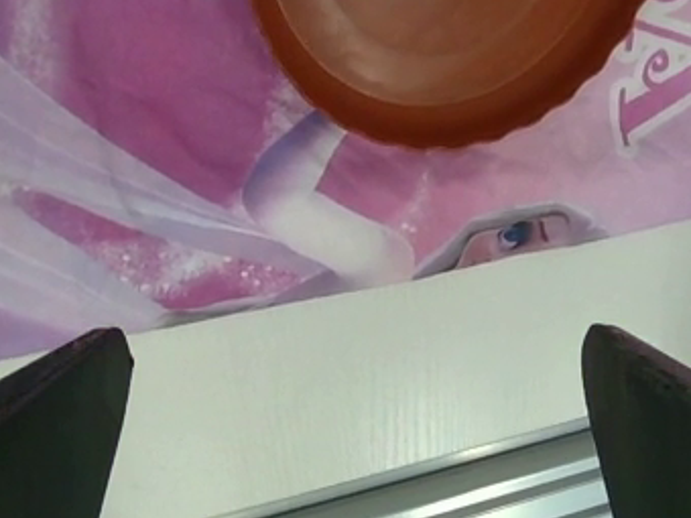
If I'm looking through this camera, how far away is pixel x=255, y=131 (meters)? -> Close to 0.316m.
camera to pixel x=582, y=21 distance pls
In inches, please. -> It's 13.1in away.
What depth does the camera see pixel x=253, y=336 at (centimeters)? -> Pixel x=253, y=336 sits about 36.1cm away.
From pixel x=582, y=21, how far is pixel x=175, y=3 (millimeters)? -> Best guess: 169mm.
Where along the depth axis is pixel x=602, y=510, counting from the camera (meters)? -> 0.485m or so.
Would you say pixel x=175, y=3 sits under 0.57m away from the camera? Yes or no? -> Yes.
